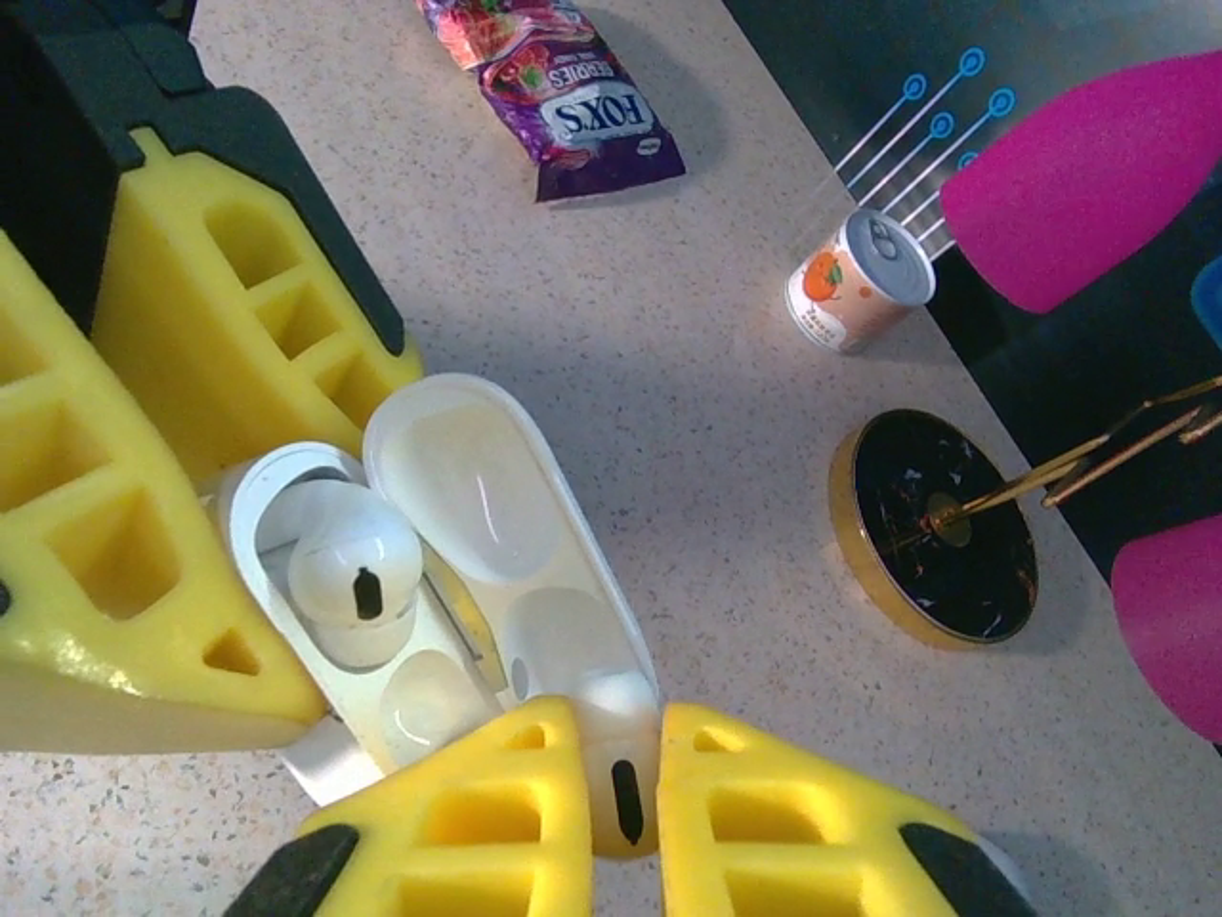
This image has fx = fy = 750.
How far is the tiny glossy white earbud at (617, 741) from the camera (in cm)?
8.2
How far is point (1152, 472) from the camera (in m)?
0.501
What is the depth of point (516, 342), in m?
0.398
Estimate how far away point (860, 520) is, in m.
0.428
